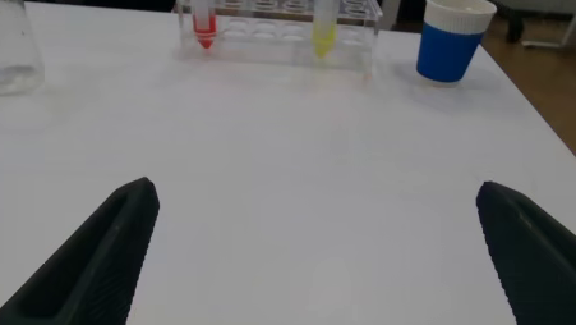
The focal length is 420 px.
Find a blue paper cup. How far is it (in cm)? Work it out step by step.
Position in the image: (459, 15)
Endpoints: (421, 33), (479, 42)
Size in the image = √((479 - 421)² + (42 - 33)²) = 59 px
True size ≈ 6.5 cm
Depth = focal length · true size / size in the image = 420 · 6.5 / 59 = 46.3 cm
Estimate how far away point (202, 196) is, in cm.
33.4
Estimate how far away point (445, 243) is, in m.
0.313
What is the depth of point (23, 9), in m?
0.402
